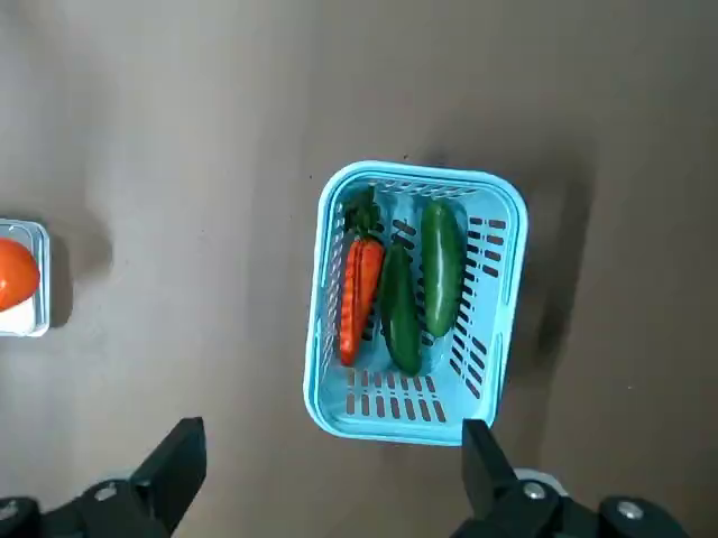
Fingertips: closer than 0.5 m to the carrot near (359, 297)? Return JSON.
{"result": true}
